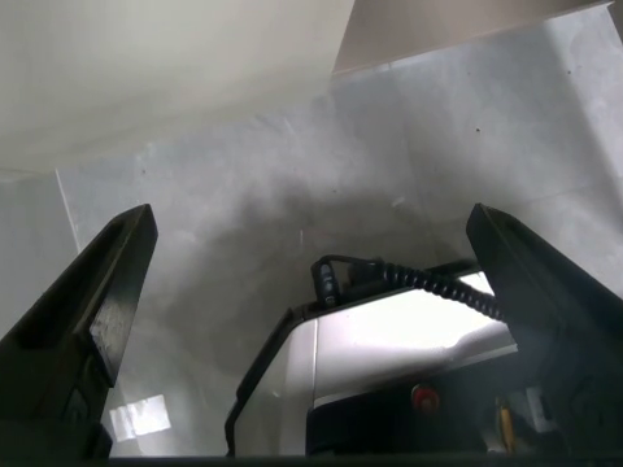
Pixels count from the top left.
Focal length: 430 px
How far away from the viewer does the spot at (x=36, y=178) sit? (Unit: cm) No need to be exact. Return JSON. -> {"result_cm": 61}
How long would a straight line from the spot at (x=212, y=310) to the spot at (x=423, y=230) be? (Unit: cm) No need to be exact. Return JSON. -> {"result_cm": 37}
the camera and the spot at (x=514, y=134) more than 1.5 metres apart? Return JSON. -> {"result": false}
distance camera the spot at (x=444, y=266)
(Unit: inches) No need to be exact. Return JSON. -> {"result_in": 27}
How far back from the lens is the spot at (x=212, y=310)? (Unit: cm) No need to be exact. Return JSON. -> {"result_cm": 69}
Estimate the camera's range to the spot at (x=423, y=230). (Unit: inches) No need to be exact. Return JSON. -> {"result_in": 27}
